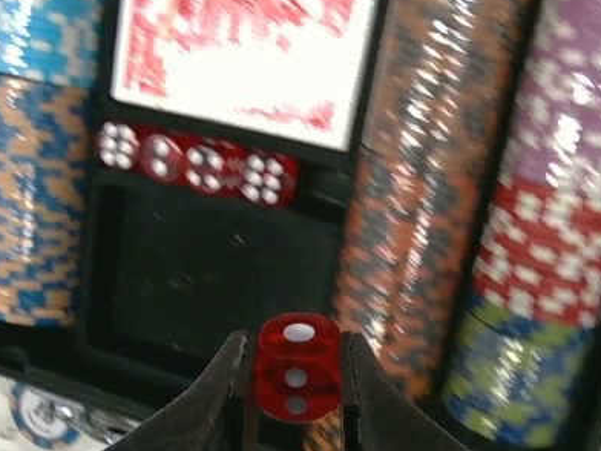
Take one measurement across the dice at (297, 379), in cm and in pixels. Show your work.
Real size ~ 2.4 cm
Endpoints: (297, 313), (297, 422)
Apparent size = 422 - 313 = 109 px
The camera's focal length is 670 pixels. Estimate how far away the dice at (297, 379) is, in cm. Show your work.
Distance = focal length * real size / apparent size = 670 * 2.4 / 109 = 14.8 cm
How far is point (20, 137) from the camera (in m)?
0.234
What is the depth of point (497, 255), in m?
0.200
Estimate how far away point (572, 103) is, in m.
0.181
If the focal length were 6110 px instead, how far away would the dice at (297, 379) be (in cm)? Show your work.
Distance = focal length * real size / apparent size = 6110 * 2.4 / 109 = 134.5 cm
